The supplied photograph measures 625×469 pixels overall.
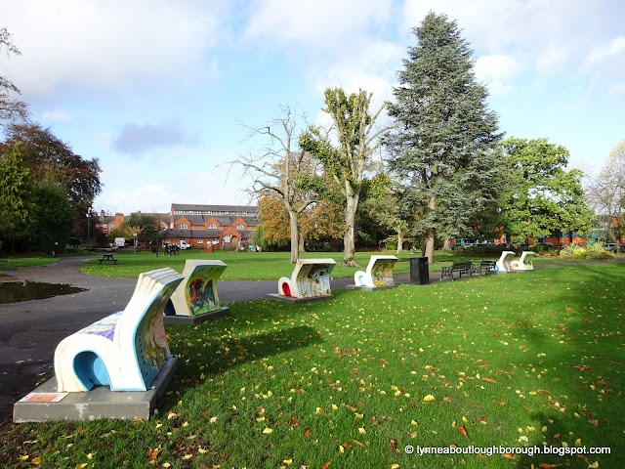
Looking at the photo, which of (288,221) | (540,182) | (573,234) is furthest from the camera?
(573,234)

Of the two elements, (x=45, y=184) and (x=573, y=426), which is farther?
(x=45, y=184)

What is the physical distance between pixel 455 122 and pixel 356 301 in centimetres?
2112

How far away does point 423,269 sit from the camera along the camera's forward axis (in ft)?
46.7

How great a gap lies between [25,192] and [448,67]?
39190 millimetres

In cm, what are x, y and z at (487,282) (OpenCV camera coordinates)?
(657, 181, 1412)

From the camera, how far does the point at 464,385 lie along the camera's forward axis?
14.8ft

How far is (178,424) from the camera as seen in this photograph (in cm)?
336

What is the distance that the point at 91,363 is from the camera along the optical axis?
3.62 m

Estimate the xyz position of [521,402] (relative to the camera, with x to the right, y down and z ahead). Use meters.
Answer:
(2.27, 1.82, 4.09)

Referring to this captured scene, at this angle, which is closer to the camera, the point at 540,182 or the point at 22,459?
the point at 22,459

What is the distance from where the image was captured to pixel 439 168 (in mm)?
27672

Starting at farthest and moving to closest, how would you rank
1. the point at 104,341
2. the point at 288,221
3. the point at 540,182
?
1. the point at 288,221
2. the point at 540,182
3. the point at 104,341

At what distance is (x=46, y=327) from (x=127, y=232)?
7296 centimetres

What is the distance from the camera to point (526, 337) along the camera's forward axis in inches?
264

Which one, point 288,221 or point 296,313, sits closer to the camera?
point 296,313

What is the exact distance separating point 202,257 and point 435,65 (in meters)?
27.2

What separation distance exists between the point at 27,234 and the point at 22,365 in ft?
135

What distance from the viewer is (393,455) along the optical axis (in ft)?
9.78

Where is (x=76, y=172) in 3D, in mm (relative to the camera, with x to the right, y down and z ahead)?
(-34160, -8982, 54562)

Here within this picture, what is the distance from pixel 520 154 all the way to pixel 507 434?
41.1m

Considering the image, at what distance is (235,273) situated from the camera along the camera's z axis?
19.8 metres

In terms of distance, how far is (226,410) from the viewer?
3619mm
